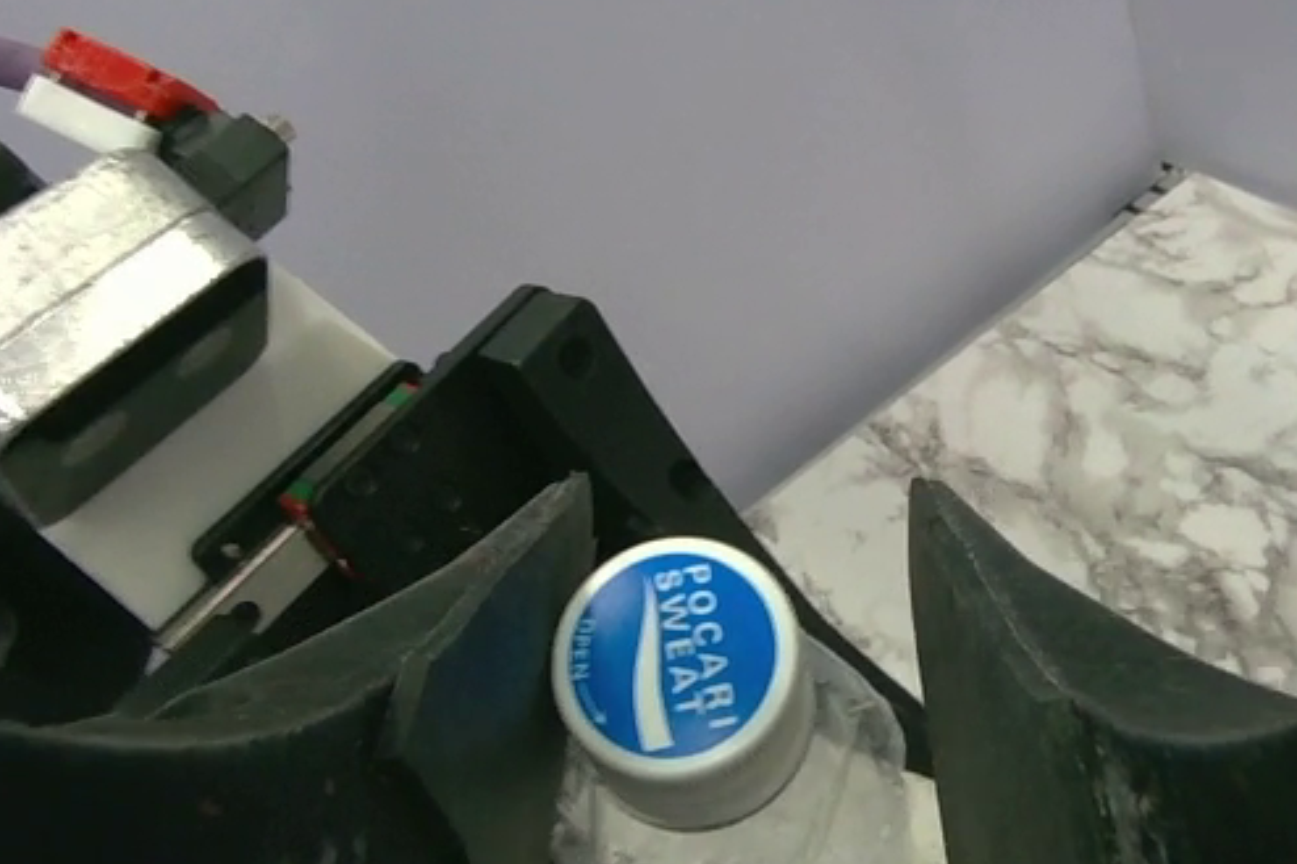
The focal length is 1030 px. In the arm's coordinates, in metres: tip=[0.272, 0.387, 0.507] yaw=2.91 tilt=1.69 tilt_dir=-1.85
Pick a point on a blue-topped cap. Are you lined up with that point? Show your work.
Blue-topped cap: at (683, 691)
Going straight down, the gripper lands at: (850, 659)
Error right in the picture ≈ -0.002 m
Error up in the picture ≈ -0.036 m
Picture right, in the arm's axes = (cos(yaw), sin(yaw)) = (cos(2.91), sin(2.91)) = (-0.973, 0.230)
Picture up, in the arm's axes = (-sin(yaw), cos(yaw)) = (-0.230, -0.973)
Move = error right · picture right + error up · picture up = -0.002 · (-0.973, 0.230) + (-0.036) · (-0.230, -0.973) = (0.010, 0.035) m
Goal = tip + move = (0.272, 0.387) + (0.010, 0.035) = (0.282, 0.422) m
Length of the move = √(0.010² + 0.035²) = 0.036 m
Lined up (within 0.02 m)? 0.036 ≥ 0.02, so no
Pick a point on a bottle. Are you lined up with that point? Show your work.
Bottle: at (728, 836)
Going straight down, the gripper lands at: (850, 659)
Error right in the picture ≈ -0.010 m
Error up in the picture ≈ -0.039 m
Picture right, in the arm's axes = (cos(yaw), sin(yaw)) = (cos(2.91), sin(2.91)) = (-0.973, 0.230)
Picture up, in the arm's axes = (-sin(yaw), cos(yaw)) = (-0.230, -0.973)
Move = error right · picture right + error up · picture up = -0.010 · (-0.973, 0.230) + (-0.039) · (-0.230, -0.973) = (0.019, 0.036) m
Goal = tip + move = (0.272, 0.387) + (0.019, 0.036) = (0.291, 0.423) m
Length of the move = √(0.019² + 0.036²) = 0.041 m
Lined up (within 0.02 m)? 0.041 ≥ 0.02, so no
